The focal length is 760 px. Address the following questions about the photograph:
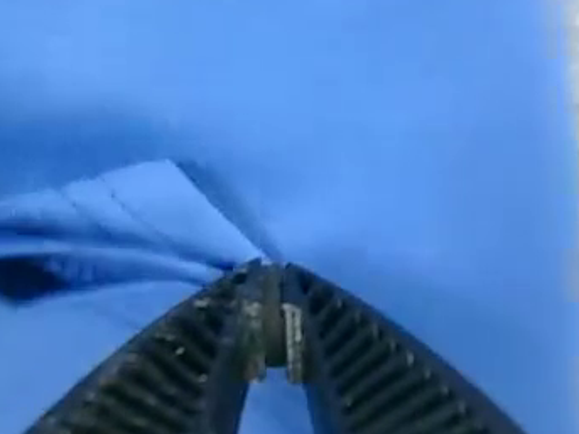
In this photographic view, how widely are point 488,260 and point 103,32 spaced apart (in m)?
0.086

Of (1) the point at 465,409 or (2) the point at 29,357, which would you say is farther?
(2) the point at 29,357

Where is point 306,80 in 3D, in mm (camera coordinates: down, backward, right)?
(-25, -138, 3)

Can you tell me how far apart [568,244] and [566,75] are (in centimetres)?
3.6

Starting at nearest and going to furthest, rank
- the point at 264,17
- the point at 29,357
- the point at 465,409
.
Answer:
the point at 465,409, the point at 264,17, the point at 29,357

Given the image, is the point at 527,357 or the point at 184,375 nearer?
the point at 184,375

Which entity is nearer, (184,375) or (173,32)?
(184,375)

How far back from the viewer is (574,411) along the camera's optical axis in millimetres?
173

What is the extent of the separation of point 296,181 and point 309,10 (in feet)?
0.106

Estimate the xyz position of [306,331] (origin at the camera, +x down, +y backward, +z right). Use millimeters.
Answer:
(18, -118, 3)

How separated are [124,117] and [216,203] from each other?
0.075 ft

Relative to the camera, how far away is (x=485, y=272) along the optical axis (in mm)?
155

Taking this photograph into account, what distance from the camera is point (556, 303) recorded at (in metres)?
0.159

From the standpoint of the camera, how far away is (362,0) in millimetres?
132

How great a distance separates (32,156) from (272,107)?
44 millimetres

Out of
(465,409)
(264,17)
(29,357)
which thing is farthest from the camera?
(29,357)

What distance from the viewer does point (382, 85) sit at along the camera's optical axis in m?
0.138

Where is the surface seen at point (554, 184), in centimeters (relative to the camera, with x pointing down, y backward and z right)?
(-0.6, -14.7, 5.2)

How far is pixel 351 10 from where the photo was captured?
0.434 ft

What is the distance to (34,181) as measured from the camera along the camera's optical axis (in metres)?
0.143

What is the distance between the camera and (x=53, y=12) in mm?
134

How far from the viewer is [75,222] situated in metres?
0.144

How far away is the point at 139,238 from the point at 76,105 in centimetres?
2.7
